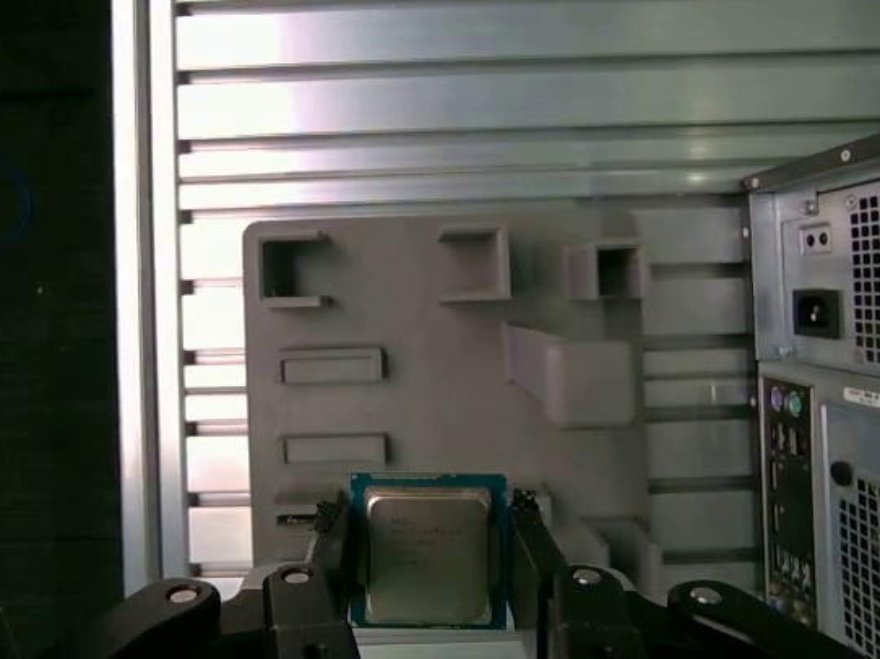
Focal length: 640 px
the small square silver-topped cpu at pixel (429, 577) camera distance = 0.149 metres.
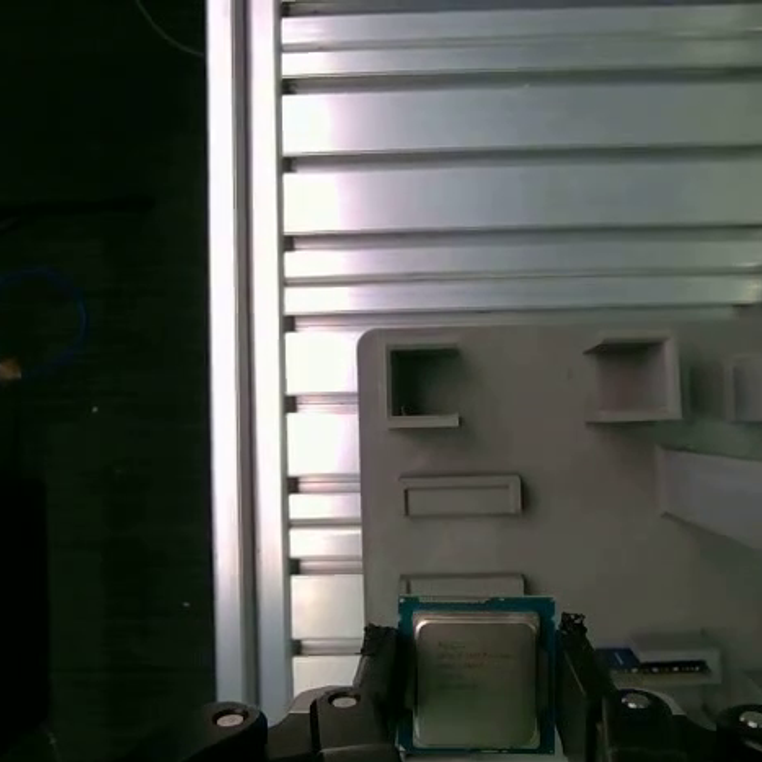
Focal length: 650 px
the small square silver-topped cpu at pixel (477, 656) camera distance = 0.149 metres.
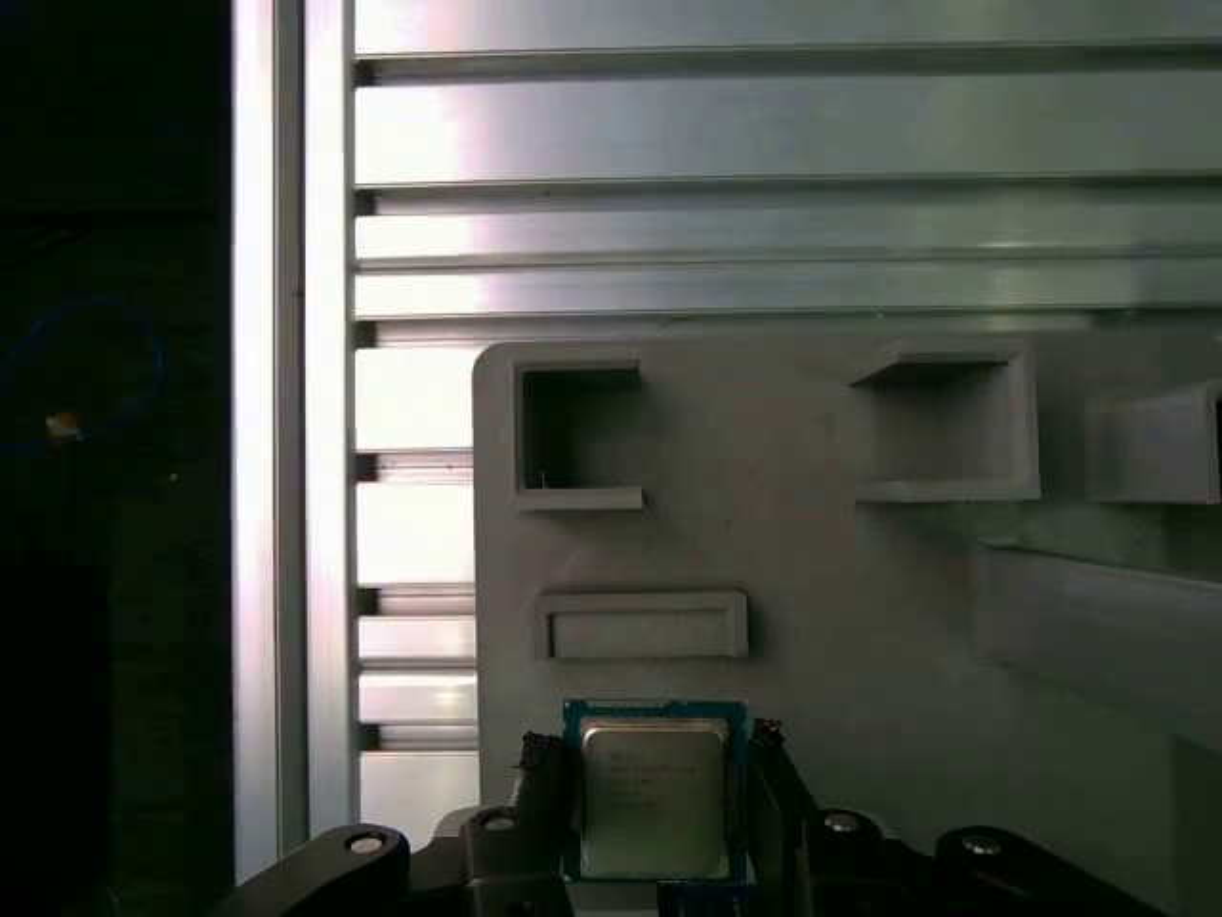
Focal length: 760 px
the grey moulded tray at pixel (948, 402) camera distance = 0.210 metres.
